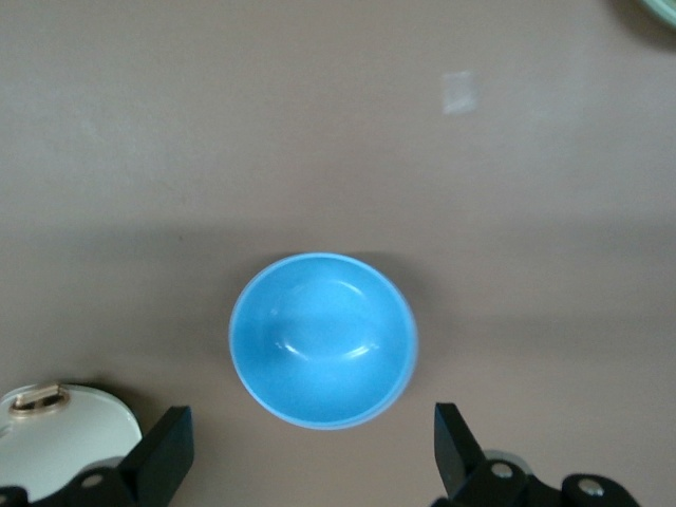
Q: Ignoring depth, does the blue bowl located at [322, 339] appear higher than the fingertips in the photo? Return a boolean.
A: True
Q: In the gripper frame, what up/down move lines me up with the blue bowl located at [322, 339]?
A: 23 mm down
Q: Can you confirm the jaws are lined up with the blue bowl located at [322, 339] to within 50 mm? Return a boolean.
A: True
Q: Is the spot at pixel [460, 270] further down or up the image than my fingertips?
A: Up
